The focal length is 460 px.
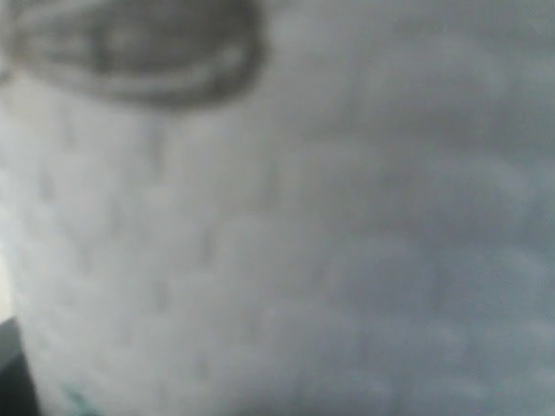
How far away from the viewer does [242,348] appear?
53 mm

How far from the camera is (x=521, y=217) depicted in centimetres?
4.9

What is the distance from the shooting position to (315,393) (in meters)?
0.054

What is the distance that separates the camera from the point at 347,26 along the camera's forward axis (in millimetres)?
45

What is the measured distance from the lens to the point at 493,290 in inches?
2.01

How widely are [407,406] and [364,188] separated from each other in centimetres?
2.5

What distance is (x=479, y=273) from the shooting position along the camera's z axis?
5.0 centimetres

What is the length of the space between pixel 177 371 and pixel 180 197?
0.82 inches

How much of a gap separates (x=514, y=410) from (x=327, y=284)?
0.091 feet

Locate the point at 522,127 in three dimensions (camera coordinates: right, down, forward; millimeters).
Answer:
(25, -8, 46)

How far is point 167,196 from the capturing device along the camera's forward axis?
0.050 m

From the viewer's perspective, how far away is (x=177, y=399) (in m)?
0.052

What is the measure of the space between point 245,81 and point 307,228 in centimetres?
1.7

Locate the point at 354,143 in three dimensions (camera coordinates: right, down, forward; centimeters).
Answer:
(0.8, -0.7, 4.7)

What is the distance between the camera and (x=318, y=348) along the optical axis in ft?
0.172

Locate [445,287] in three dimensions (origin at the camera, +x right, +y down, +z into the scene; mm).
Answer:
(18, 8, 51)

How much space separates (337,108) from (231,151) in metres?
0.012
